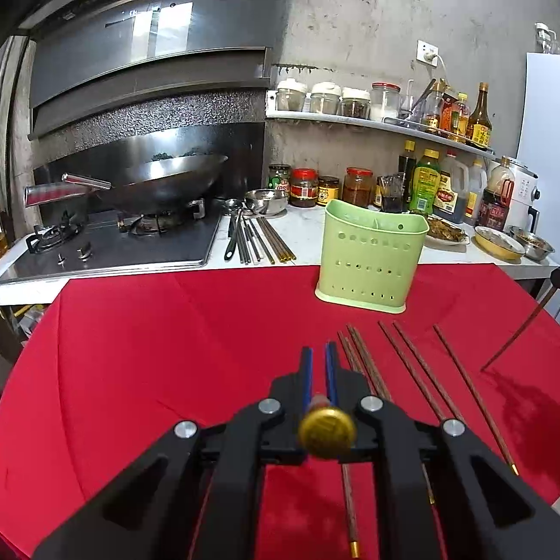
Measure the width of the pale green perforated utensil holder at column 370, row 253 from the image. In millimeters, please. 133 millimeters
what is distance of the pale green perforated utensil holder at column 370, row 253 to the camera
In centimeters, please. 34.6 centimeters
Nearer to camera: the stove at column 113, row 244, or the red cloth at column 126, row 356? the red cloth
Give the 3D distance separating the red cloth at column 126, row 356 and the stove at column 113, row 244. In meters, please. 0.380 meters
